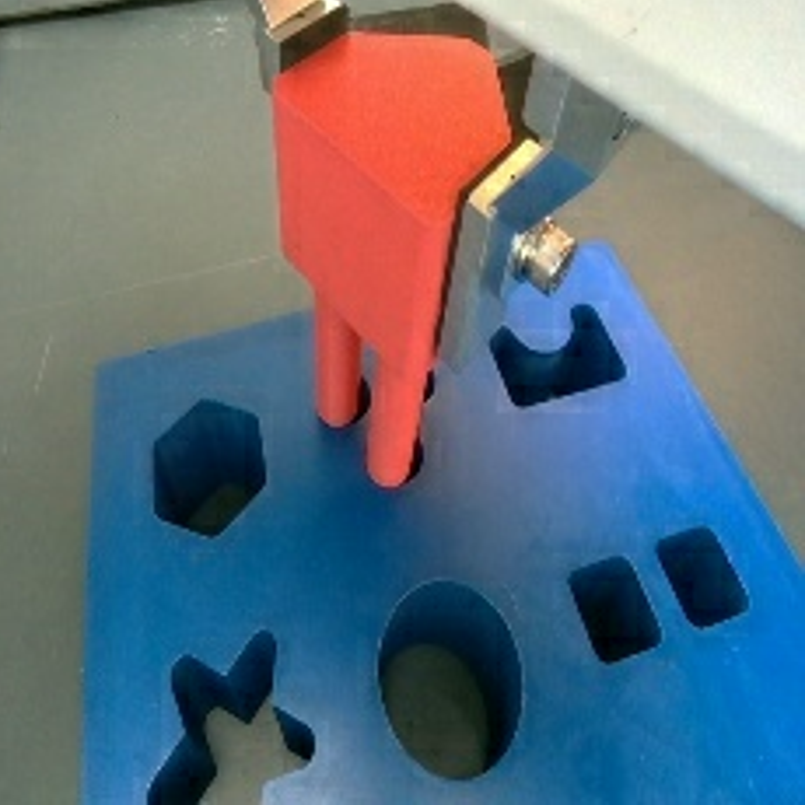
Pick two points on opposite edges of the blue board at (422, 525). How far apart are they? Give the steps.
True span ≈ 23.4 cm
Edge pixels: (92, 525), (771, 525)
Span in pixels = 771 - 92 = 679 px
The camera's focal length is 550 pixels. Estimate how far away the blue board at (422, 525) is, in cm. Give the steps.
Distance = focal length * true span / span in pixels = 550 * 23.4 / 679 = 19.0 cm
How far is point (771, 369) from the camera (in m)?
0.282
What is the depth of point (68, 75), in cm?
41.3
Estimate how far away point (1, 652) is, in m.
0.215
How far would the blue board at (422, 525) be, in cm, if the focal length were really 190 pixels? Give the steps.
Distance = focal length * true span / span in pixels = 190 * 23.4 / 679 = 6.5 cm
